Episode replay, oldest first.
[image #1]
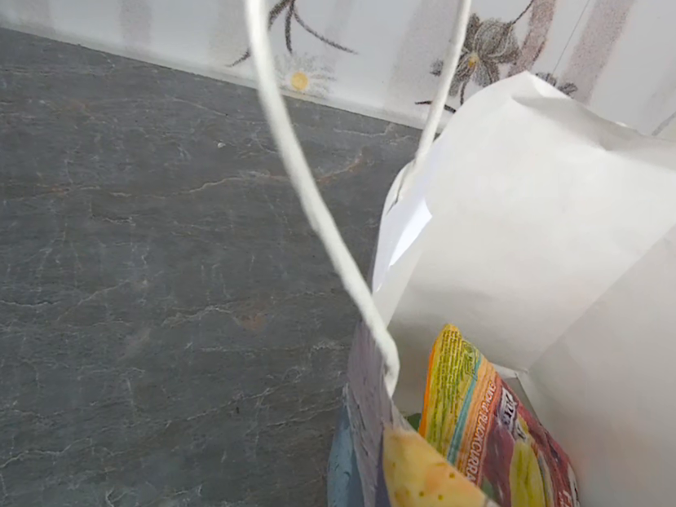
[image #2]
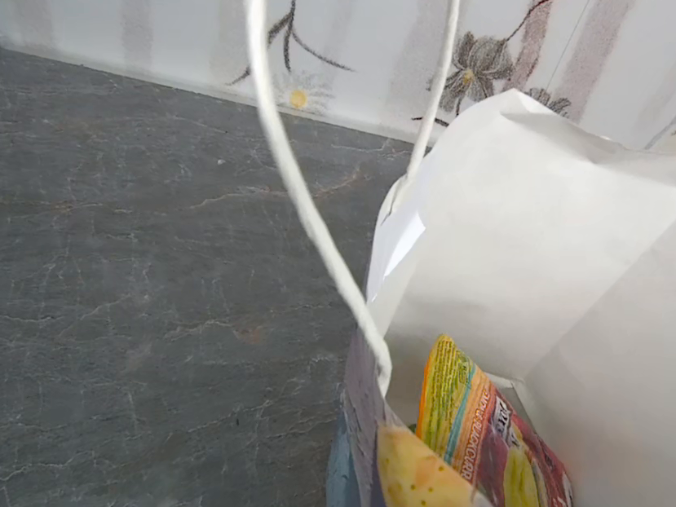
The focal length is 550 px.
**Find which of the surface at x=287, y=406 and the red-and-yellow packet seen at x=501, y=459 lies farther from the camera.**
the surface at x=287, y=406

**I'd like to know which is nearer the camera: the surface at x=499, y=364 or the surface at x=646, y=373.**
the surface at x=646, y=373

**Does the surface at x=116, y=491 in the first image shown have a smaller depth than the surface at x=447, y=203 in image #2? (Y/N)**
N

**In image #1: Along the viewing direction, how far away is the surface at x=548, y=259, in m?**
0.275 m

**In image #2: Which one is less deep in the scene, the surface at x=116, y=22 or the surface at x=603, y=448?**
the surface at x=603, y=448

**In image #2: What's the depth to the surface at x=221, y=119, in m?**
0.580 m

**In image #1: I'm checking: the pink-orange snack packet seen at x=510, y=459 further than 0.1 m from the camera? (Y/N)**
Y

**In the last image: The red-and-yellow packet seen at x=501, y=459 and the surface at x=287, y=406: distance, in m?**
0.177 m

